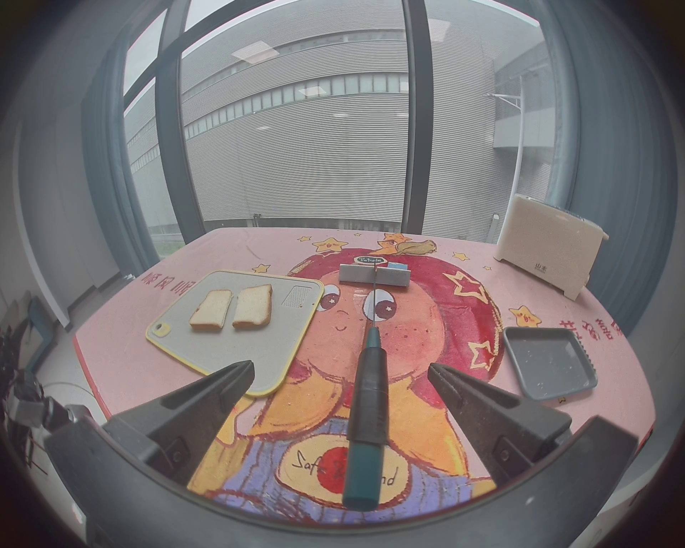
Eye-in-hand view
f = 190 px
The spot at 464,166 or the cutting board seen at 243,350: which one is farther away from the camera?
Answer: the spot at 464,166
